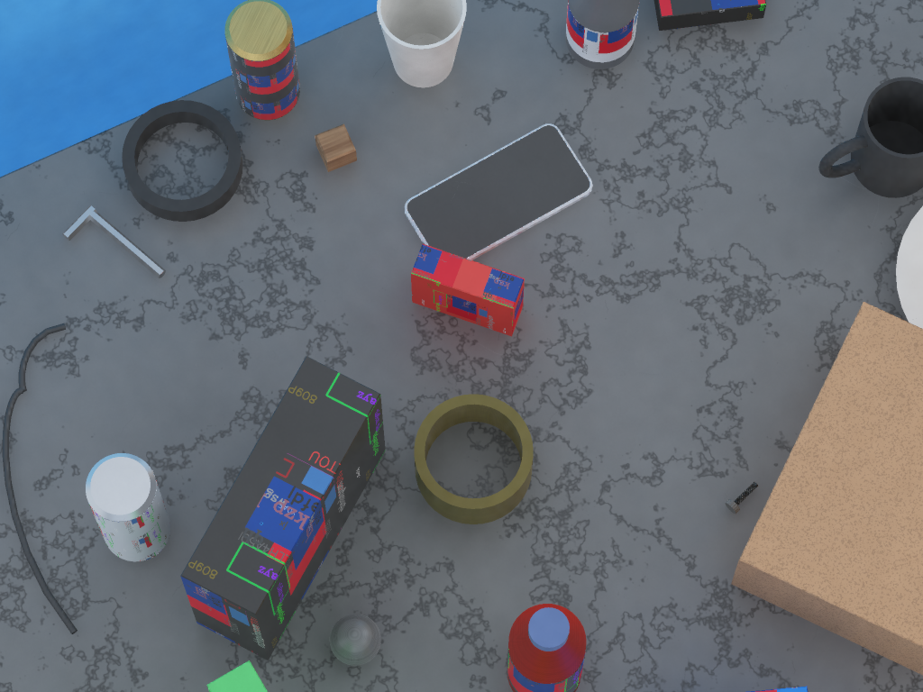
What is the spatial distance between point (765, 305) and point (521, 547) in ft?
0.92

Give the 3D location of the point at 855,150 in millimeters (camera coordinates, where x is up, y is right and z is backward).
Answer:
(155, 312, -2610)

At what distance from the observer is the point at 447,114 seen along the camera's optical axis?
2.70 meters

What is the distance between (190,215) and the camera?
104.77 inches

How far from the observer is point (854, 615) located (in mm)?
2496

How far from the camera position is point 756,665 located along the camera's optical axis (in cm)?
256.2

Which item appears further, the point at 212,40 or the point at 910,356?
the point at 212,40

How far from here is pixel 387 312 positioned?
8.692 feet

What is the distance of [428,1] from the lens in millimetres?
2668

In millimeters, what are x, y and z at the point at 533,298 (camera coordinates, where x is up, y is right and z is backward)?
(38, 58, -2653)

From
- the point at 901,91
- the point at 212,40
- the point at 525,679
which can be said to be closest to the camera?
the point at 525,679

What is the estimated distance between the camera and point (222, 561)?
7.954ft

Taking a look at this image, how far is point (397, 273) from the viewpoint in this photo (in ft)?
8.72

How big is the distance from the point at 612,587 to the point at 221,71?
0.76 metres

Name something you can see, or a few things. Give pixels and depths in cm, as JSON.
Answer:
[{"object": "block", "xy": [335, 148], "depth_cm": 266.4}, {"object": "bolt", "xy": [740, 498], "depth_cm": 259.4}]

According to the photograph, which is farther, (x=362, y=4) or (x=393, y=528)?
(x=362, y=4)

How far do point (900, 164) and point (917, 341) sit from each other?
148 millimetres

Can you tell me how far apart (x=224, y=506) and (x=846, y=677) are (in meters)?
0.51
